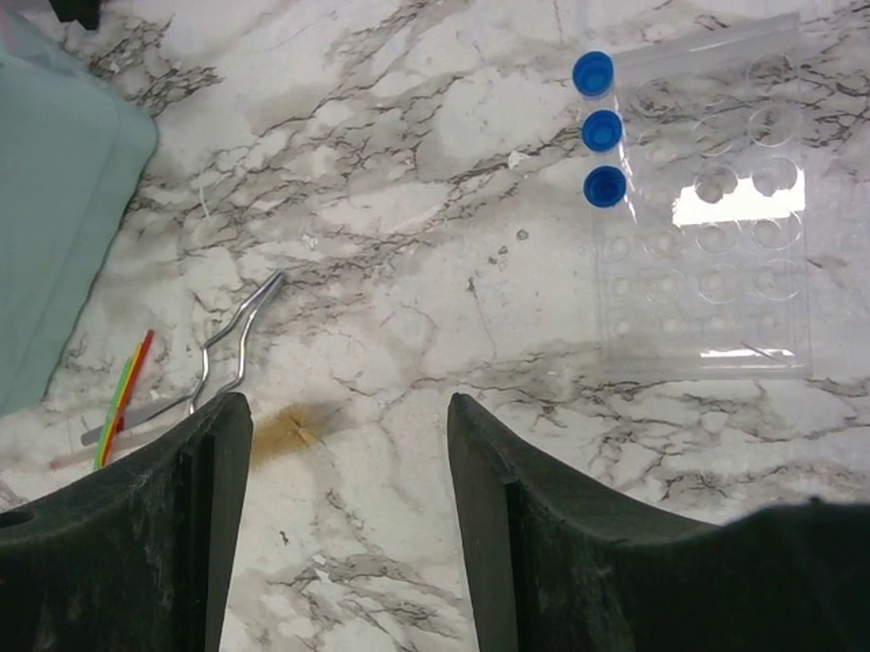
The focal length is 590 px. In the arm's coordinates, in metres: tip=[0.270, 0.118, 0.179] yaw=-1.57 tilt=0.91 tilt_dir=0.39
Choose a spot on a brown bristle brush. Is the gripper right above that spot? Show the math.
Brown bristle brush: at (286, 433)
Spot straight below the gripper: (503, 350)
Gap right in the picture ≈ -0.132 m
Gap up in the picture ≈ -0.055 m
Picture right, in the arm's axes = (cos(yaw), sin(yaw)) = (cos(-1.57), sin(-1.57)) = (0.001, -1.000)
Picture up, in the arm's axes = (-sin(yaw), cos(yaw)) = (1.000, 0.001)
Move = gap right · picture right + gap up · picture up = -0.132 · (0.001, -1.000) + (-0.055) · (1.000, 0.001) = (-0.055, 0.132) m
Target = tip + move = (0.270, 0.118) + (-0.055, 0.132) = (0.215, 0.250) m
Distance to move = √((-0.055)² + 0.132²) = 0.143 m
Lined up (within 0.02 m)? 0.143 ≥ 0.02, so no
